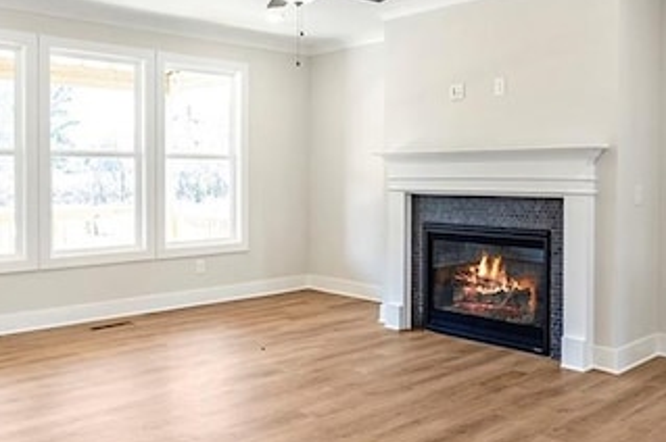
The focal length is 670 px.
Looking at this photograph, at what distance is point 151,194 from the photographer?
605cm

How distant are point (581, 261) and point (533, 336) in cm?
70

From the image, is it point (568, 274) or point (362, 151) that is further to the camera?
point (362, 151)

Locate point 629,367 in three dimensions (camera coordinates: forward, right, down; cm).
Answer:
(443, 191, 94)

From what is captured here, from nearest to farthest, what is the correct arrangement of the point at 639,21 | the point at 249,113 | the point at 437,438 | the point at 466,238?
the point at 437,438 < the point at 639,21 < the point at 466,238 < the point at 249,113

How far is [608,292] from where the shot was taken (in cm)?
441

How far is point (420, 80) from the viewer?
542cm

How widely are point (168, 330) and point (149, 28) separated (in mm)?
2679

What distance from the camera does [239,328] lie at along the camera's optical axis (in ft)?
17.9

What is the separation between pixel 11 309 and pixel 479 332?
144 inches

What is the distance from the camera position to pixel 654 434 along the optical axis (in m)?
3.34

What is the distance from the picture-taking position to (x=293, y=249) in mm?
7234

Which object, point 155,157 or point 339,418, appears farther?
point 155,157

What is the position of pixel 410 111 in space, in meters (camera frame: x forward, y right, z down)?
(5.53, 0.64, -0.92)

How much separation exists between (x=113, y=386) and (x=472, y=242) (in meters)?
2.79

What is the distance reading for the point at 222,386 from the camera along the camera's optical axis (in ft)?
13.1

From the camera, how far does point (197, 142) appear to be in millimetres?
6496

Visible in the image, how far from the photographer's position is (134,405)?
12.0 ft

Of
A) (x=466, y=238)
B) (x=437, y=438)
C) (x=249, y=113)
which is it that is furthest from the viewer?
(x=249, y=113)

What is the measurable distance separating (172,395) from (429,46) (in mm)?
3289

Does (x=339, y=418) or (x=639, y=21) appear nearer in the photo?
(x=339, y=418)

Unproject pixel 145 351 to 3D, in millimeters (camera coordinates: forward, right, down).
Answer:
(4764, -1334, 913)

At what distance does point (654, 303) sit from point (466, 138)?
1749 mm
